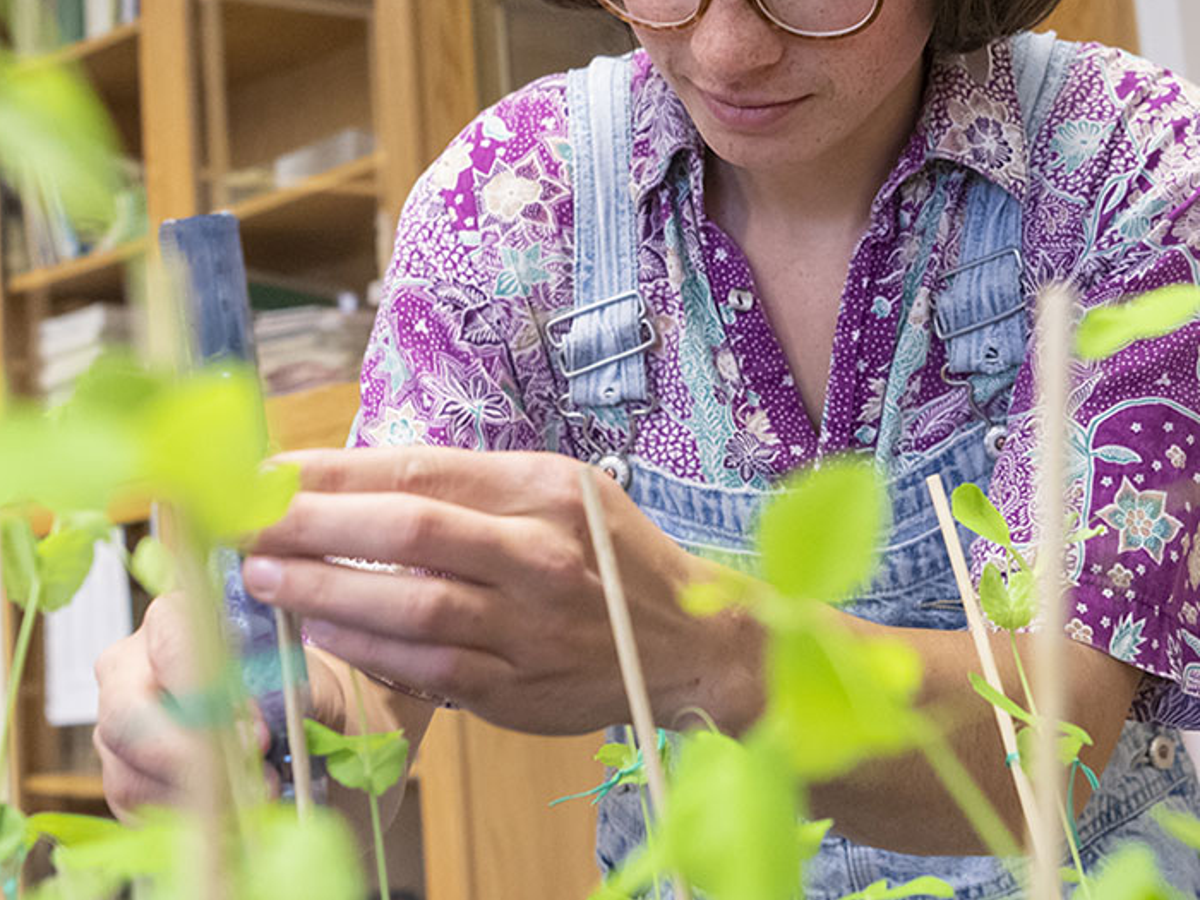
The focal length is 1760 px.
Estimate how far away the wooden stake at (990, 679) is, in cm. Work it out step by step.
Opposite edges: (933, 474), (1035, 828)
Actual span ~ 7.1 cm
Apparent span = sqrt((1035 - 933)**2 + (828 - 474)**2) = 368 px
Depth = focal length * actual span / apparent span = 1760 * 7.1 / 368 = 34.0 cm
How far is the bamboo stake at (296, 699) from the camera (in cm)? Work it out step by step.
Opposite edges: (286, 612), (307, 812)
Actual span ~ 3.6 cm
Apparent span = sqrt((307 - 286)**2 + (812 - 612)**2) = 201 px
Depth = focal length * actual span / apparent span = 1760 * 3.6 / 201 = 31.5 cm
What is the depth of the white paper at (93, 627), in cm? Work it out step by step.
Opposite edges: (95, 544), (95, 719)
Actual span ~ 28.4 cm
Apparent span = 719 - 544 = 175 px
Depth = focal length * actual span / apparent span = 1760 * 28.4 / 175 = 285.6 cm
